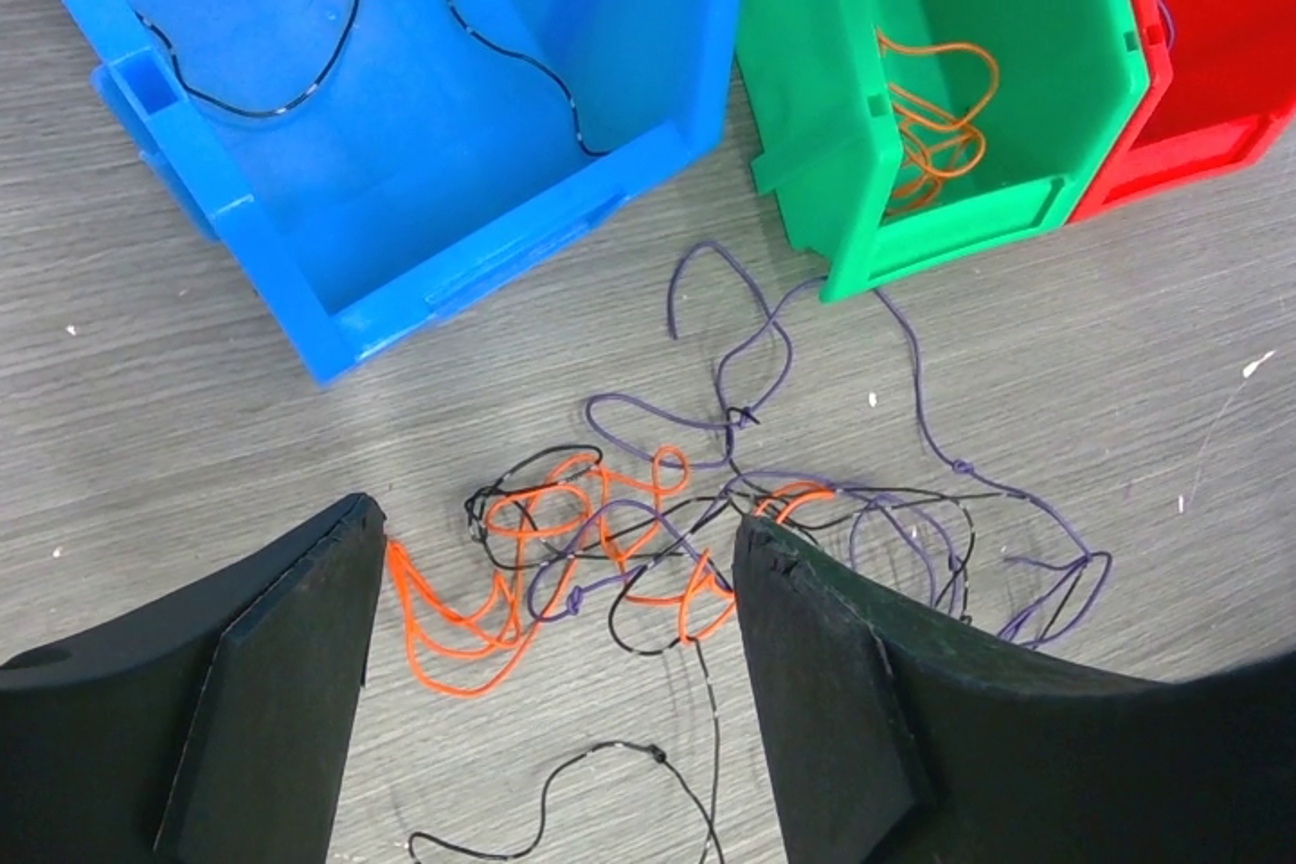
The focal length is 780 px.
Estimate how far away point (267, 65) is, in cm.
26.7
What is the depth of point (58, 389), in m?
0.252
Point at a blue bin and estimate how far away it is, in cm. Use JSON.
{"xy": [384, 198], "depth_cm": 27.8}
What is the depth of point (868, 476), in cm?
33.5
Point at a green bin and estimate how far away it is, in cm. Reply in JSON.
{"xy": [1062, 44], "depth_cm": 31.3}
